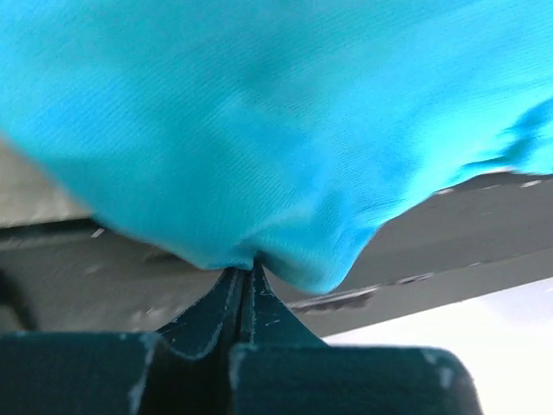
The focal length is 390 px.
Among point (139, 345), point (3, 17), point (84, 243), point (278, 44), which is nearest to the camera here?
point (139, 345)

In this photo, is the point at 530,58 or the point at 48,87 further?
the point at 530,58

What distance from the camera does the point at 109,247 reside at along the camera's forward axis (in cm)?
11.9

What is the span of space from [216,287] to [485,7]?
98 mm

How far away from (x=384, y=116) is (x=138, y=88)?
6.5 centimetres

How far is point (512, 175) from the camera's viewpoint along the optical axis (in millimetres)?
169

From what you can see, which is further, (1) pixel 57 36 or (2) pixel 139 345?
(1) pixel 57 36

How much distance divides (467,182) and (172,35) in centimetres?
13.1

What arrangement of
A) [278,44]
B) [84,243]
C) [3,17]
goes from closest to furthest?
[3,17] < [278,44] < [84,243]

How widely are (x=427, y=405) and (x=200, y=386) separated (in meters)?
0.029

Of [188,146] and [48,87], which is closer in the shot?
[48,87]

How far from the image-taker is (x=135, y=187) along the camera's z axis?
10.1 centimetres

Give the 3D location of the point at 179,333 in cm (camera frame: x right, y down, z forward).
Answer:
(-1.9, 2.5, 7.6)

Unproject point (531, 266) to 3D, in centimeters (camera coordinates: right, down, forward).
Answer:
(17.4, 4.0, 26.8)

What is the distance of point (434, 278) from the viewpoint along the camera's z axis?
220 mm

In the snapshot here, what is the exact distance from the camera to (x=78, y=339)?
3.3cm

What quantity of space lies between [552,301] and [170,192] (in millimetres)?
418

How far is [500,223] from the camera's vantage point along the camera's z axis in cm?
19.9

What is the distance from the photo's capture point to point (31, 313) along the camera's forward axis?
5.06 inches

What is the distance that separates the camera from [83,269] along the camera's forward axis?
12.2 centimetres

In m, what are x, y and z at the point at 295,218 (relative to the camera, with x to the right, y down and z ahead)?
(0.006, 0.003, 0.117)

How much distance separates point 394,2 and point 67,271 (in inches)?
4.63

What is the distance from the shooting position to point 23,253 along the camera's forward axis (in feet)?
0.355
